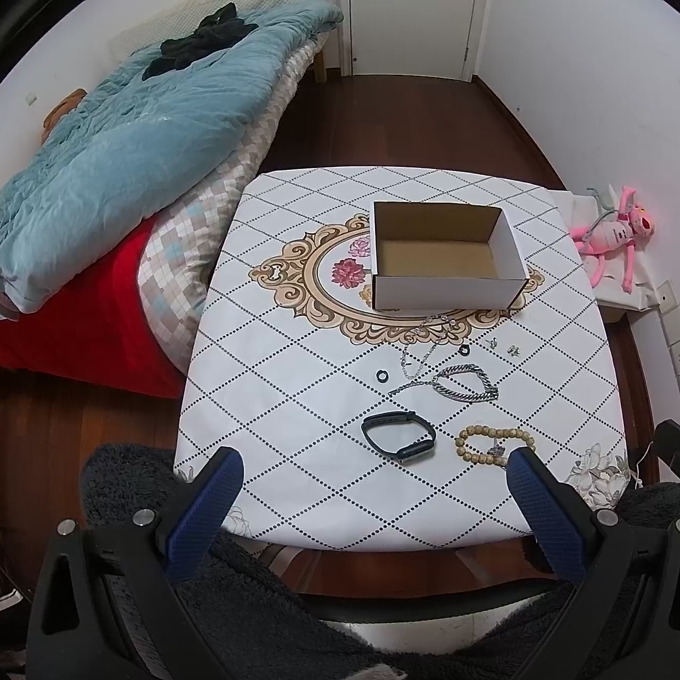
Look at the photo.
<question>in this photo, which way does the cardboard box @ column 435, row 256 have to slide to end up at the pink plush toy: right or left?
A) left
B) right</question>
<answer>B)</answer>
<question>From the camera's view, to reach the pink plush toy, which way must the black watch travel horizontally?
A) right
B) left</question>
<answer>A)</answer>
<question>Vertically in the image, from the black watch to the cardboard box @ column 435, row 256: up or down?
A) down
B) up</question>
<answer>B)</answer>
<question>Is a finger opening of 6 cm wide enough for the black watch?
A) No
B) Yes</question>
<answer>A)</answer>
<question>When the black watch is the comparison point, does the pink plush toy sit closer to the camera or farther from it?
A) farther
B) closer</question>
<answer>A)</answer>
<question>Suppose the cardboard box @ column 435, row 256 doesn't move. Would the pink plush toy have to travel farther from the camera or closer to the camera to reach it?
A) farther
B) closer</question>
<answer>B)</answer>
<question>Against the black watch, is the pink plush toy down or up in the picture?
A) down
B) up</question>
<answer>B)</answer>
